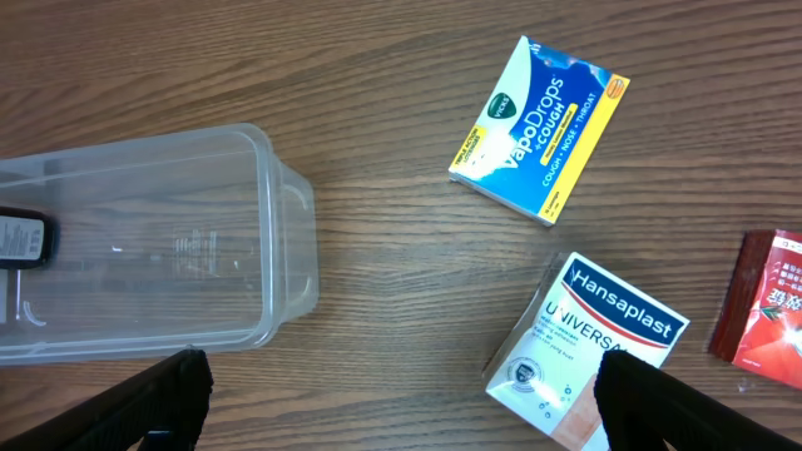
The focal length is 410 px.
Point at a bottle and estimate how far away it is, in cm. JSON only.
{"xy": [26, 226], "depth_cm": 35.3}
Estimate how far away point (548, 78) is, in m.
0.281
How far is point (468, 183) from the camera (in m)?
0.293
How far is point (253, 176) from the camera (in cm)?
34.1
